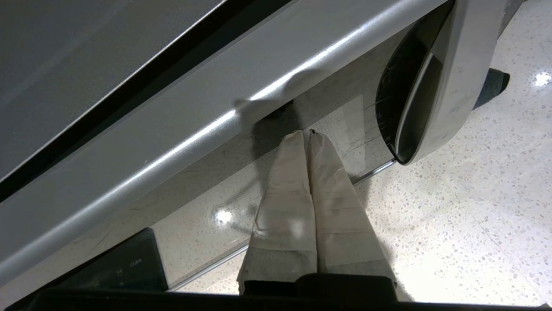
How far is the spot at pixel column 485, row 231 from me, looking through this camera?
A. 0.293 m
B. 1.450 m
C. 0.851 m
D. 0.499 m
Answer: A. 0.293 m
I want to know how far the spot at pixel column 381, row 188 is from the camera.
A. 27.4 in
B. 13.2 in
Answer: B. 13.2 in
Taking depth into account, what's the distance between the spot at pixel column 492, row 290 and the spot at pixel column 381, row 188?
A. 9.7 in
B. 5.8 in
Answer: B. 5.8 in
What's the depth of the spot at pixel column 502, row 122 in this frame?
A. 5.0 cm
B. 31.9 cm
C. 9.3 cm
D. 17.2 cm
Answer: B. 31.9 cm
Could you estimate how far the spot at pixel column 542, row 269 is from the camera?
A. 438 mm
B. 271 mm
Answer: B. 271 mm
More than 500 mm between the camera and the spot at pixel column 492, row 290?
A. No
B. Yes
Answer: A. No
